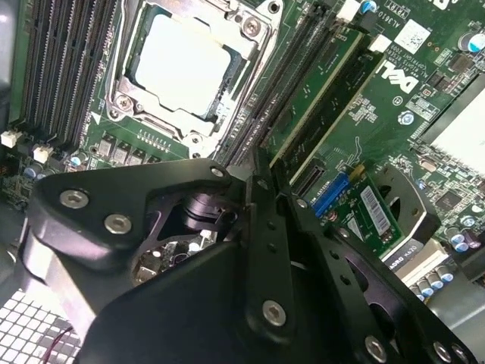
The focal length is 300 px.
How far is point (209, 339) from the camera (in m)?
0.060
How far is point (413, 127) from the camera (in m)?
0.169
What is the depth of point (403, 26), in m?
0.145
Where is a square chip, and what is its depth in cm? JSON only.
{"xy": [447, 202], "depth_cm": 19.0}
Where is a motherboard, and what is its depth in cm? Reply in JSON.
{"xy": [388, 138], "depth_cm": 17.3}
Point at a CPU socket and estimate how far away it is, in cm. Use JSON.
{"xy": [191, 64], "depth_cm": 15.7}
